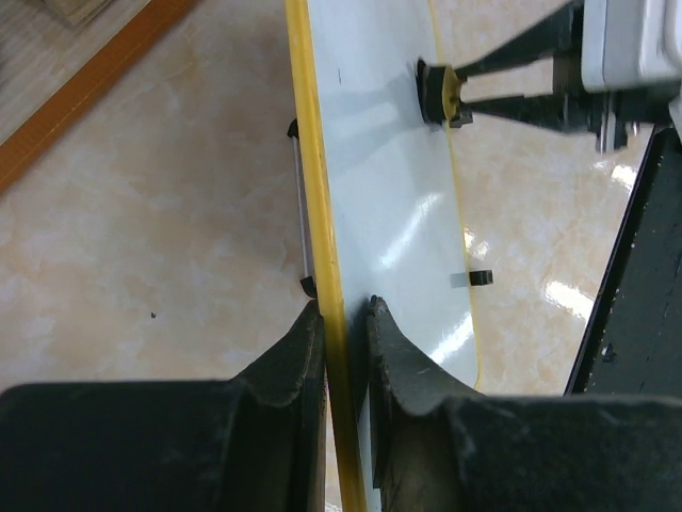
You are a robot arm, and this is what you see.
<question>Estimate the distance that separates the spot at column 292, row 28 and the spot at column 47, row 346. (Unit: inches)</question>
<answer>12.0</answer>
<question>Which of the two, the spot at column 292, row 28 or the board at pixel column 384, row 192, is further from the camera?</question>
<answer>board at pixel column 384, row 192</answer>
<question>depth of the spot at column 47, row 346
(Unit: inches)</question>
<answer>12.0</answer>
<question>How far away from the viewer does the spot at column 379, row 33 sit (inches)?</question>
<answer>8.4</answer>
